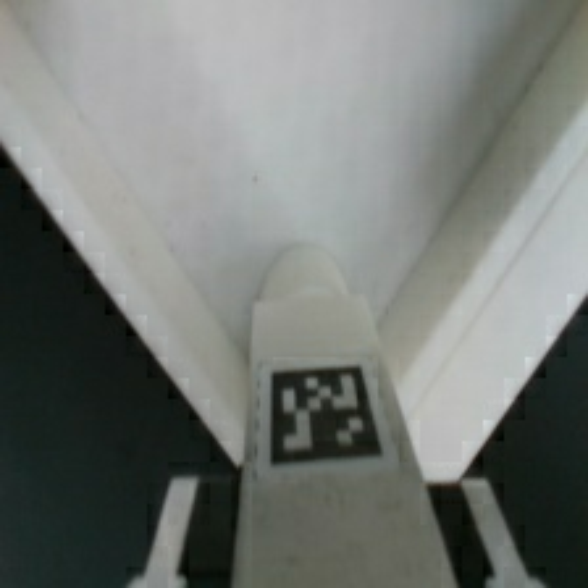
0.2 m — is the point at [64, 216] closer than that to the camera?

yes

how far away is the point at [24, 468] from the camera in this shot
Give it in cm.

Close to 15.0 cm.

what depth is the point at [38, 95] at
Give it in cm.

About 11.2 cm from the camera.

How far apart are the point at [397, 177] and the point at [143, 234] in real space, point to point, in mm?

Roughly 82 mm in a straight line.

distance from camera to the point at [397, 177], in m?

Approximately 0.137 m.

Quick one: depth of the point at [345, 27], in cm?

Maybe 12.8 cm.

